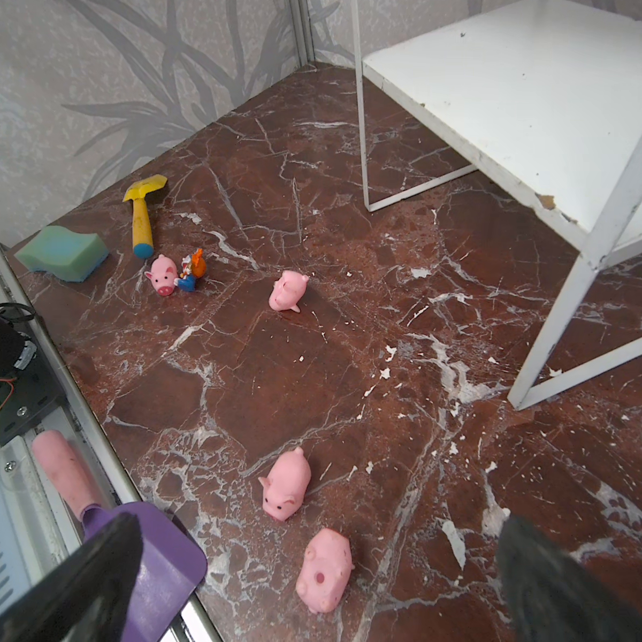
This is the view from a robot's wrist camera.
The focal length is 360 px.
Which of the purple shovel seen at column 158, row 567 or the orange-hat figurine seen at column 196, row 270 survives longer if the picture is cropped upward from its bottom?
the orange-hat figurine
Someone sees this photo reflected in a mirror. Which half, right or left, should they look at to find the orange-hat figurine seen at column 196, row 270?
right
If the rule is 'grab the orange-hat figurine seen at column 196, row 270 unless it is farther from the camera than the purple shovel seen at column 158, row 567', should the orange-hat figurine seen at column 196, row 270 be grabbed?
no
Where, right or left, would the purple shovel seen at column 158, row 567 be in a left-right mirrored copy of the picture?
right
